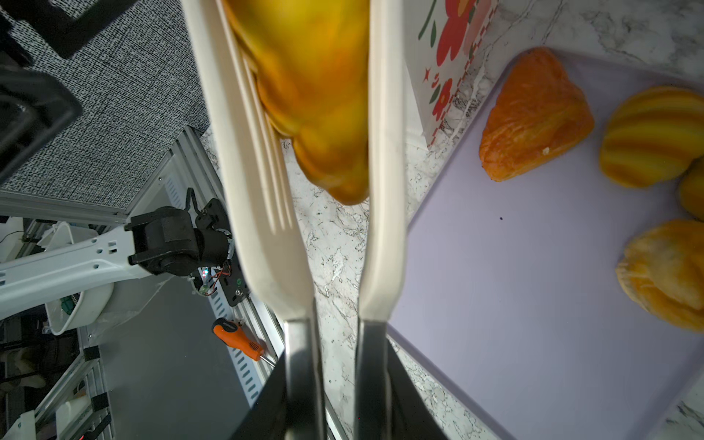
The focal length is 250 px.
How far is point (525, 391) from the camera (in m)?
0.26
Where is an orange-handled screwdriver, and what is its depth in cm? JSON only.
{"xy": [226, 329], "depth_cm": 40.5}
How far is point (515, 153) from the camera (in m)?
0.27
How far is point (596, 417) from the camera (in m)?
0.23
